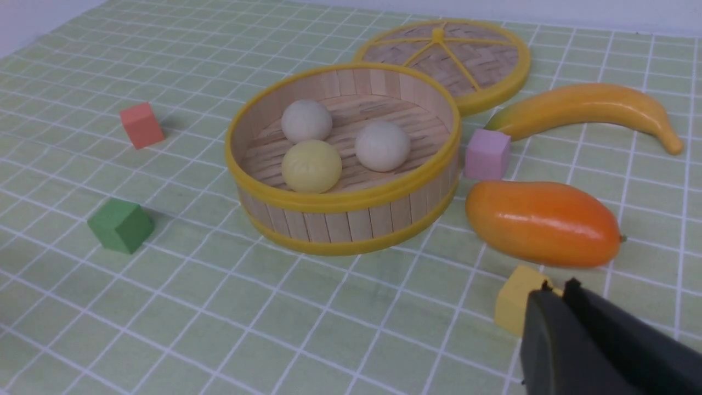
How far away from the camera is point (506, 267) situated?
40.0cm

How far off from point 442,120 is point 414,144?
4.4 centimetres

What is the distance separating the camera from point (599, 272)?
0.388 meters

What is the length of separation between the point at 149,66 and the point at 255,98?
326 millimetres

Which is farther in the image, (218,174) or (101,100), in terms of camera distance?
(101,100)

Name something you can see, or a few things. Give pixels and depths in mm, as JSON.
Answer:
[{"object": "buns", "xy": [306, 120], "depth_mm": 490}]

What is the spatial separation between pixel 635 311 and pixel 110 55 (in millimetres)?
803

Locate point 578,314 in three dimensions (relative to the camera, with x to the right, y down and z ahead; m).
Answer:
(0.042, 0.021, 0.097)

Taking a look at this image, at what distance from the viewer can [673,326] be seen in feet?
1.141

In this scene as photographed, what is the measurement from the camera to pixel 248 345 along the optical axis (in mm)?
377

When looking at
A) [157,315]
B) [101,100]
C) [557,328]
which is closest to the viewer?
[557,328]

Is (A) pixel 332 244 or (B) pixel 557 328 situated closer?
(B) pixel 557 328

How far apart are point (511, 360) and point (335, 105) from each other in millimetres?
333

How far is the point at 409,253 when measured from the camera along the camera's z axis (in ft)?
1.387

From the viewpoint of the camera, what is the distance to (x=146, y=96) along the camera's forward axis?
679mm

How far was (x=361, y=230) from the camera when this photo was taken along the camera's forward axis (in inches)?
16.23

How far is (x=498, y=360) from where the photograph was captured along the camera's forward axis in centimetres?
34.4

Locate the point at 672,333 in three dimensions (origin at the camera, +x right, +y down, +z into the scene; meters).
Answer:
(0.214, 0.087, 0.344)
